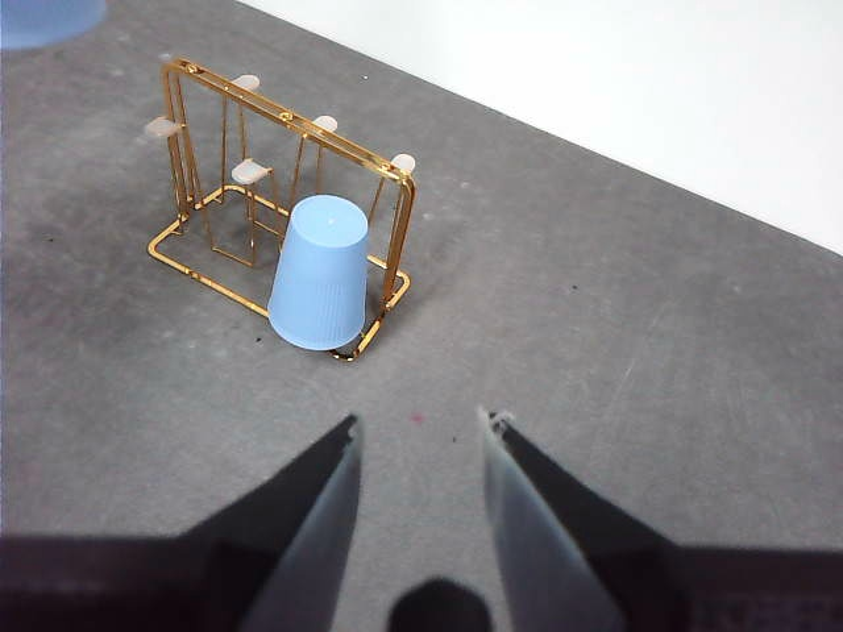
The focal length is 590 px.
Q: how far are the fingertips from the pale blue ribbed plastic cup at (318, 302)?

332 millimetres.

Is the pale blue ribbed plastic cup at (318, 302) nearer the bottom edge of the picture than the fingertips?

No.

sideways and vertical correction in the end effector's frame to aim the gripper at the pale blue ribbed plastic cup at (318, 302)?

Left: 86 millimetres; down: 83 millimetres.

